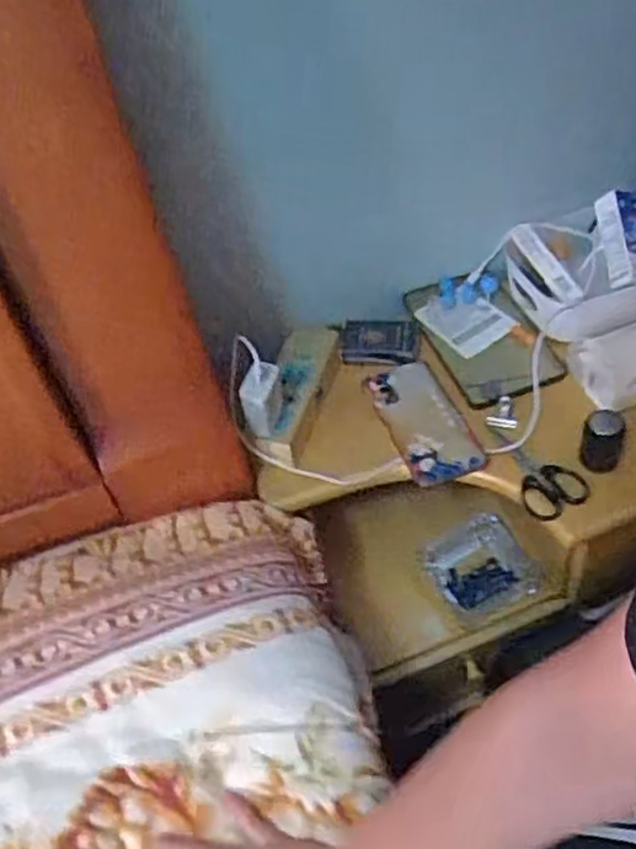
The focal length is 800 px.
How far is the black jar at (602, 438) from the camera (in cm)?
77.4
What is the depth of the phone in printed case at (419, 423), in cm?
82.8
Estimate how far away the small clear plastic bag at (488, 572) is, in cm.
89.3
